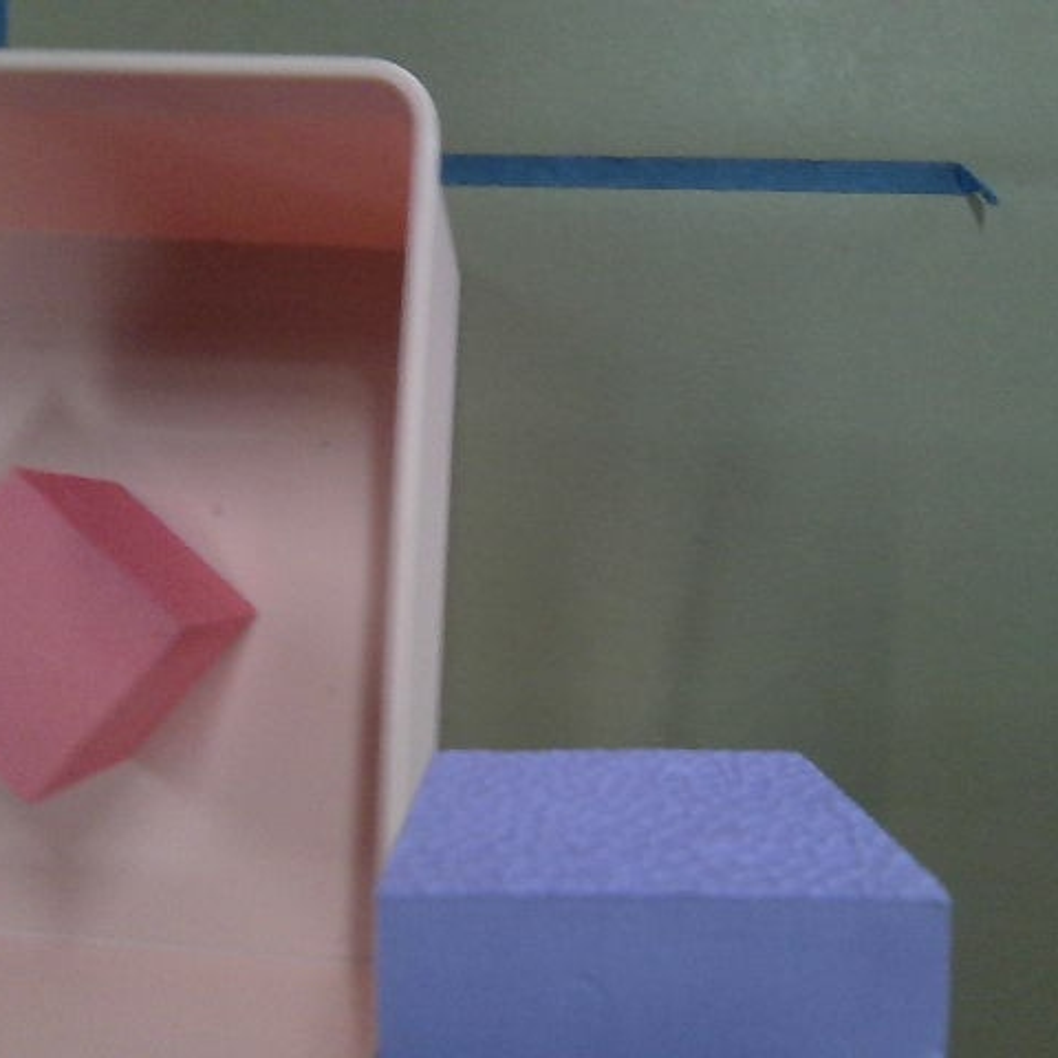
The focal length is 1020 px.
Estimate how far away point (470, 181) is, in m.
0.32
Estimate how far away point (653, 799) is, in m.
0.12
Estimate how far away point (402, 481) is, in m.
0.21
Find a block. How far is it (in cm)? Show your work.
Location: (585, 902)
Edges: (380, 903), (948, 903)
Apparent size = 948 - 380 = 568 px
Actual size ≈ 5.2 cm
Distance = focal length * actual size / apparent size = 1020 * 5.2 / 568 = 9.3 cm
